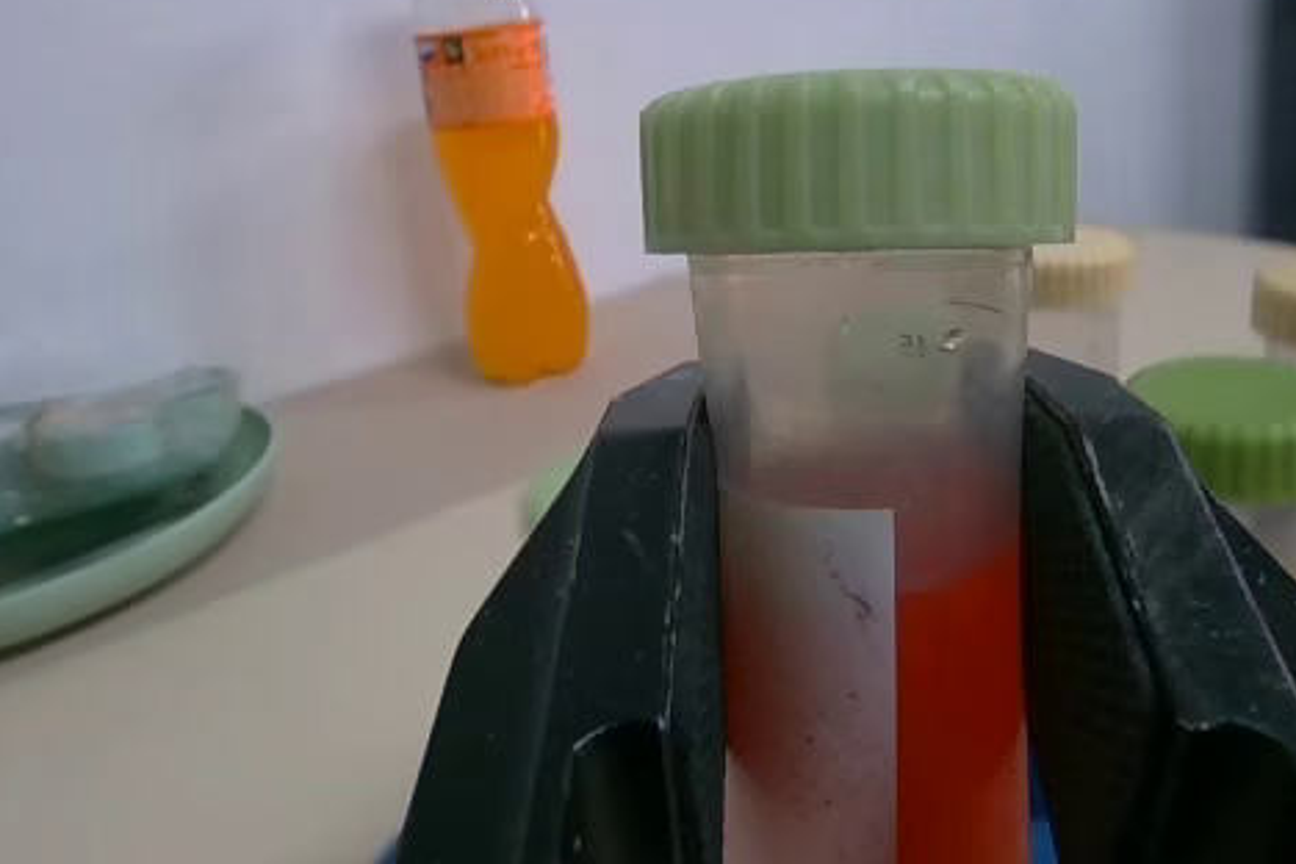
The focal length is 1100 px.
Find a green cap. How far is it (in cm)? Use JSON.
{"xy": [846, 159], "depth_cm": 7.1}
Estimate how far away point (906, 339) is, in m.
0.077
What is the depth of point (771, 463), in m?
0.080
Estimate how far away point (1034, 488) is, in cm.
8.1
